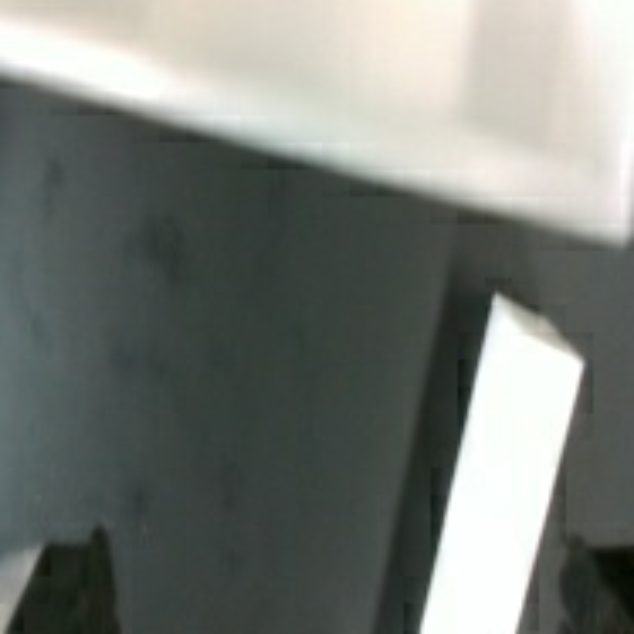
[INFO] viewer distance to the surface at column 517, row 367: 18.3 cm.
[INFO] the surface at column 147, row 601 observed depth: 22.5 cm.
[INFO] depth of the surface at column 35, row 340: 20.6 cm.
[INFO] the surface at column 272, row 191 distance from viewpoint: 19.9 cm.
